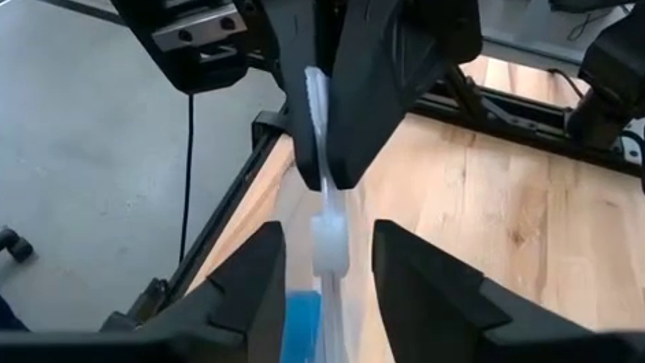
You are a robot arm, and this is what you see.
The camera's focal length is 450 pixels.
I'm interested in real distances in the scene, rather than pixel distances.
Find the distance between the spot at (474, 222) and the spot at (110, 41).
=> 6.3 ft
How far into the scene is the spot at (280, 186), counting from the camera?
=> 1.7 ft
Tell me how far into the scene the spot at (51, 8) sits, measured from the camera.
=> 6.8 ft
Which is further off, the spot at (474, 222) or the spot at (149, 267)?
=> the spot at (149, 267)
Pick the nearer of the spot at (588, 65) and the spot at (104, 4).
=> the spot at (588, 65)
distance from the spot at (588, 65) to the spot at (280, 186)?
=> 1.2 ft
